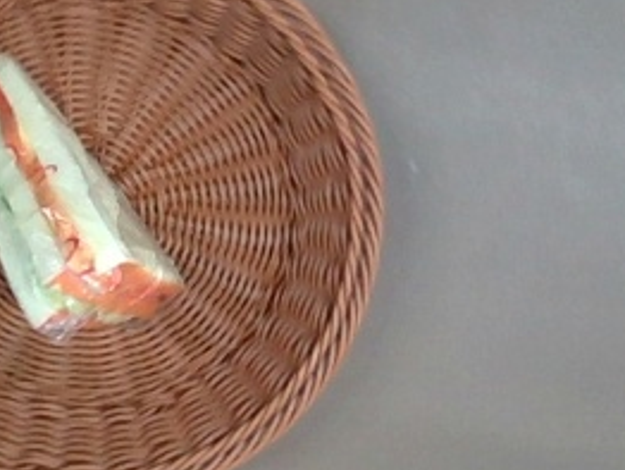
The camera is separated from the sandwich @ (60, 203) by 38.2 centimeters.
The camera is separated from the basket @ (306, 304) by 47.7 centimeters.
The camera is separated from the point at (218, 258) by 48.6 centimeters.
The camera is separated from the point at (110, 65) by 46.4 centimeters.
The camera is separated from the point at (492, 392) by 53.8 centimeters.
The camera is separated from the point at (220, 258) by 48.7 centimeters.
